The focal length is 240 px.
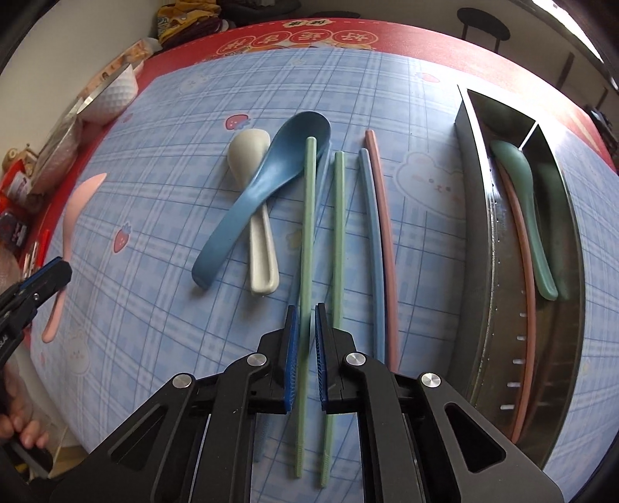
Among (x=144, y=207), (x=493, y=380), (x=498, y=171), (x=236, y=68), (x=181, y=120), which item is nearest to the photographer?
(x=493, y=380)

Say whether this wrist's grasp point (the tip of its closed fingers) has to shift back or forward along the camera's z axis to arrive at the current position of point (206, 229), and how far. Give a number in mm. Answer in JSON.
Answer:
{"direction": "forward", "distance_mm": 33}

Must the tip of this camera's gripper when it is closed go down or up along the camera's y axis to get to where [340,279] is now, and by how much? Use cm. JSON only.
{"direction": "up", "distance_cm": 2.4}

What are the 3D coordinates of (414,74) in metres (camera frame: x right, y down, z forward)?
(0.126, -0.211, 0.194)

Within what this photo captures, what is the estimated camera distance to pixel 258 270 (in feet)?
0.432

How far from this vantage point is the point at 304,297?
0.131 meters

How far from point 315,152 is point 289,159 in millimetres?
18

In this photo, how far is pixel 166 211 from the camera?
17.5 centimetres

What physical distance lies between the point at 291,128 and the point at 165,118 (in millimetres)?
210

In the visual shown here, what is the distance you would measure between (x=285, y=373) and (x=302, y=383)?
5.9 cm

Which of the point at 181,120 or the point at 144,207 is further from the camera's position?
the point at 181,120

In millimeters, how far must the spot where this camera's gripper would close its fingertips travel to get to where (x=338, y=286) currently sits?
27

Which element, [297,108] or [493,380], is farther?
[297,108]

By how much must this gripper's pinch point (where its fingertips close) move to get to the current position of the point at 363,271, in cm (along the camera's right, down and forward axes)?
(3.2, -2.8, 0.6)

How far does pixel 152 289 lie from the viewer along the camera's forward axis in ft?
0.506

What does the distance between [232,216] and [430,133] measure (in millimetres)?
171

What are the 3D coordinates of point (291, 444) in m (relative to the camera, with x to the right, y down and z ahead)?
(-0.008, 0.110, 0.108)

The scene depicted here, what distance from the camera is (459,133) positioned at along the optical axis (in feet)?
0.505

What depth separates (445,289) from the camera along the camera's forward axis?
124 mm

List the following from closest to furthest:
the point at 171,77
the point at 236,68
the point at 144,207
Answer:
the point at 144,207
the point at 236,68
the point at 171,77

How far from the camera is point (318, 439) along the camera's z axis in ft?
0.352

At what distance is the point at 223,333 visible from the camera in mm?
136

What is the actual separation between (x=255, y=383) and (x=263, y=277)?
0.069m

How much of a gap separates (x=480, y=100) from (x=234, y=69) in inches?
12.00

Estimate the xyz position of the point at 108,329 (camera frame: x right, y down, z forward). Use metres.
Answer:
(-0.172, 0.064, 0.150)

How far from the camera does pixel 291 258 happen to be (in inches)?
5.69

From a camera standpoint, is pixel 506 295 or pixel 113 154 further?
pixel 113 154
